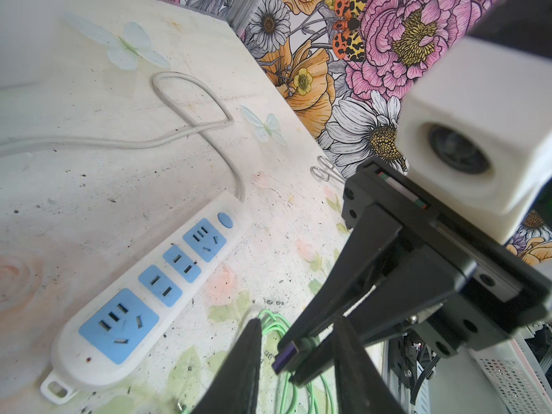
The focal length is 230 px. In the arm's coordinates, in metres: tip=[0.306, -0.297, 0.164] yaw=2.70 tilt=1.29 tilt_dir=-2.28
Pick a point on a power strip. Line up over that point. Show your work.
Power strip: pixel (148, 290)
Where the gripper would land: (161, 372)
Gap right in the picture ≈ -0.035 m
Gap up in the picture ≈ 0.045 m
Picture right, in the arm's axes = (cos(yaw), sin(yaw)) = (cos(2.70), sin(2.70)) = (-0.904, 0.427)
Picture up, in the arm's axes = (-sin(yaw), cos(yaw)) = (-0.427, -0.904)
Move = gap right * picture right + gap up * picture up = -0.035 * (-0.904, 0.427) + 0.045 * (-0.427, -0.904) = (0.012, -0.056) m
Target = tip + move = (0.306, -0.297) + (0.012, -0.056) = (0.318, -0.353) m
Length of the move = sqrt(0.012^2 + (-0.056)^2) = 0.057 m
Lined up to begin with (within 0.02 m)? 0.057 >= 0.02, so no
